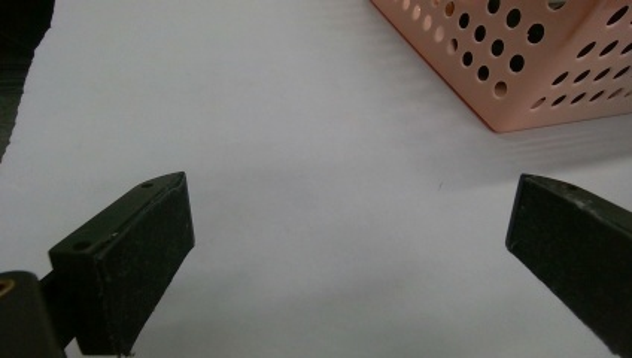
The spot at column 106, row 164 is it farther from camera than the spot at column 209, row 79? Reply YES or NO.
NO.

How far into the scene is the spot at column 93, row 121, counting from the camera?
About 0.154 meters.

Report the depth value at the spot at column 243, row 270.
Around 0.118 meters.

